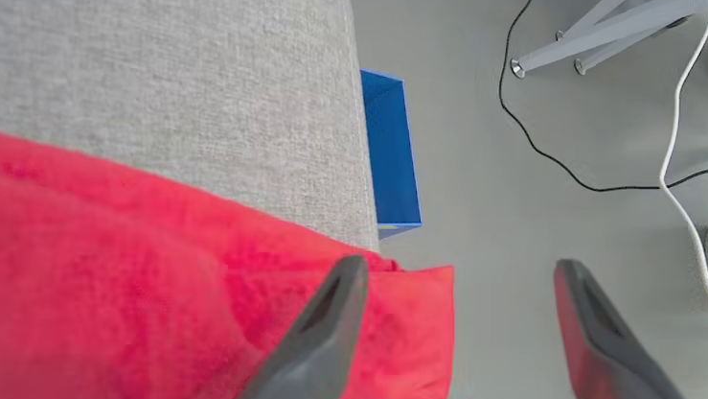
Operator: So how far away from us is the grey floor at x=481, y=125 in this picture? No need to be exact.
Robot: Approx. 41 in.
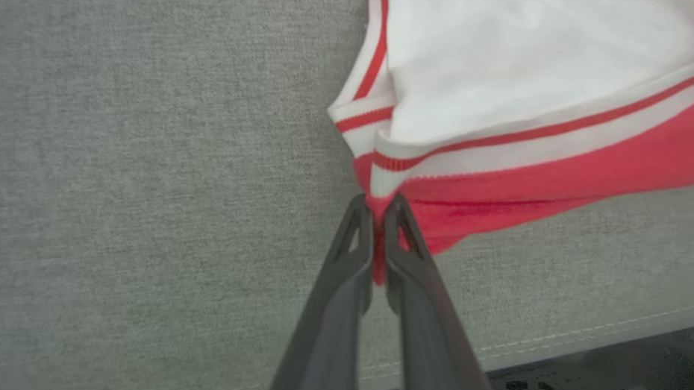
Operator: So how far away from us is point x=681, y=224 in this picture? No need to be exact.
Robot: Approx. 6 in.
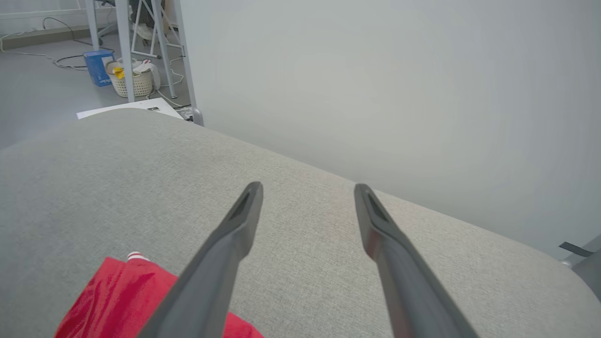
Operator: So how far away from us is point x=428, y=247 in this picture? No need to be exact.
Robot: Approx. 13 in.
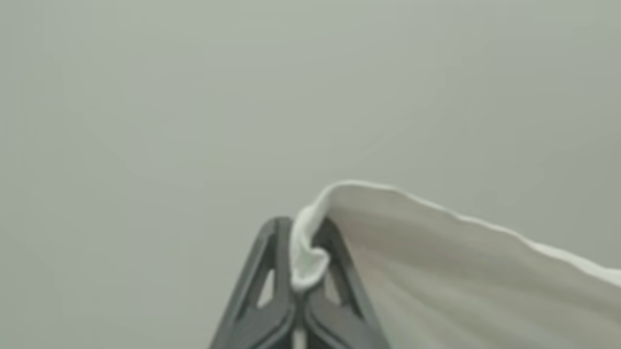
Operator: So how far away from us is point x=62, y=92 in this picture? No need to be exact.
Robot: Approx. 20 in.
